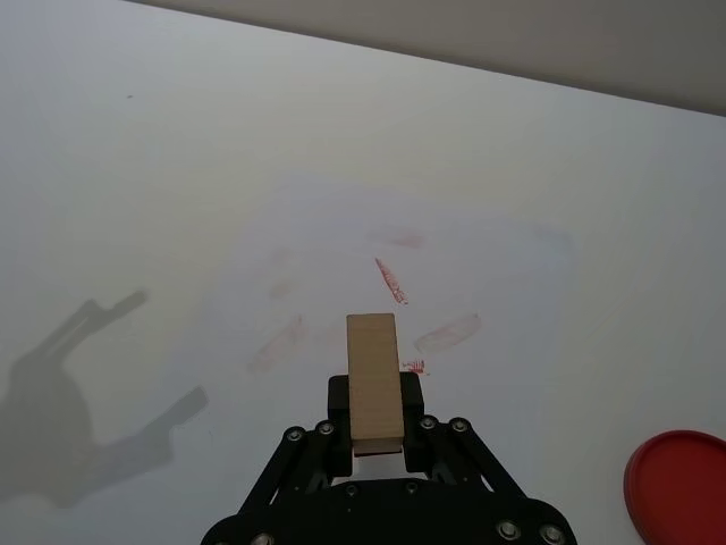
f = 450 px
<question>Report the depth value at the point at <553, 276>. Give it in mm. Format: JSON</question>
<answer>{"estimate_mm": 280}</answer>
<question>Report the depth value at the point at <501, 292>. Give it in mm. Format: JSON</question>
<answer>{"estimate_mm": 276}</answer>
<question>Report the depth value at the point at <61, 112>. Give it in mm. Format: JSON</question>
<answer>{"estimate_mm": 414}</answer>
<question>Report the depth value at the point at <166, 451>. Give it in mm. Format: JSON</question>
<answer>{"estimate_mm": 238}</answer>
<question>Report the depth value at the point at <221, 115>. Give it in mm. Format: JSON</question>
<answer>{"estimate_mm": 389}</answer>
